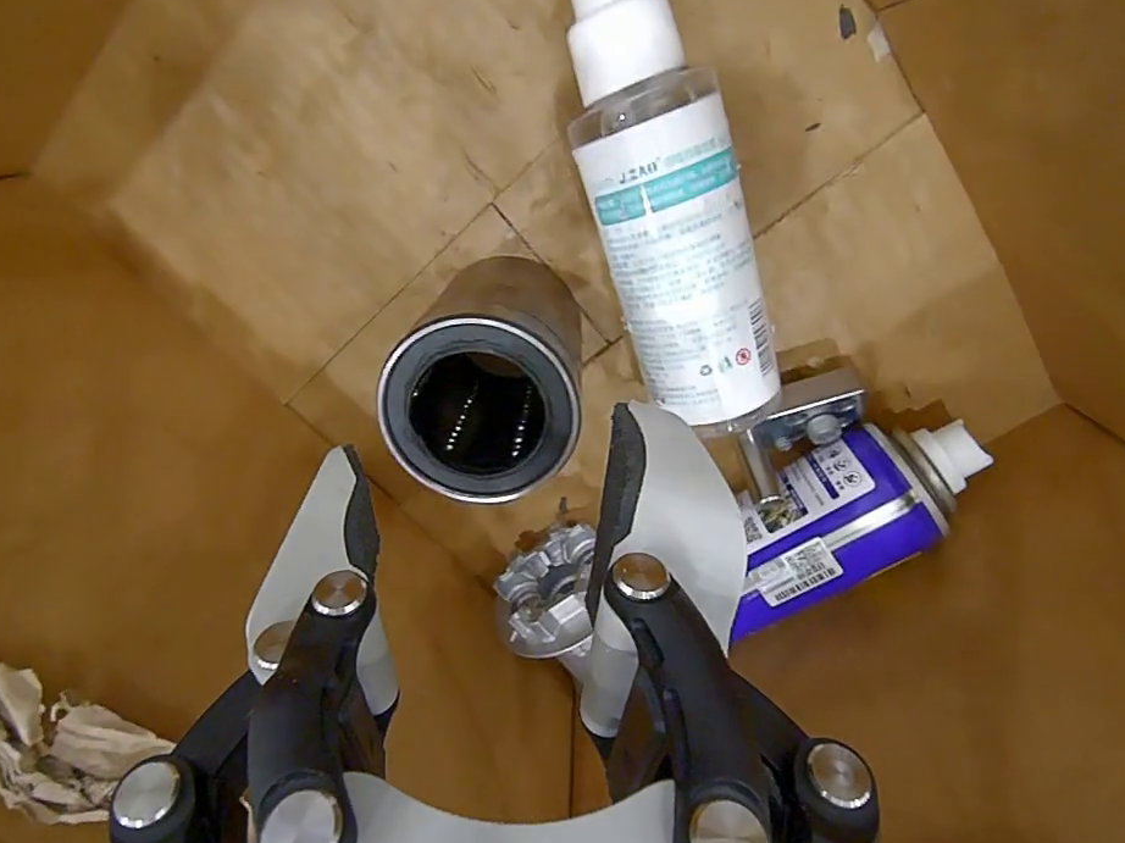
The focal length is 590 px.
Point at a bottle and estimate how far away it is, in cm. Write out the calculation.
Pixel: (649, 139)
Edges: (582, 177), (731, 140)
Size in the image = √((731 - 582)² + (177 - 140)²) = 154 px
Actual size ≈ 3.9 cm
Depth = focal length · actual size / size in the image = 590 · 3.9 / 154 = 14.9 cm
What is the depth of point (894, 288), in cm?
18.3
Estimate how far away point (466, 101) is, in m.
0.173
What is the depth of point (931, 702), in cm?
15.8
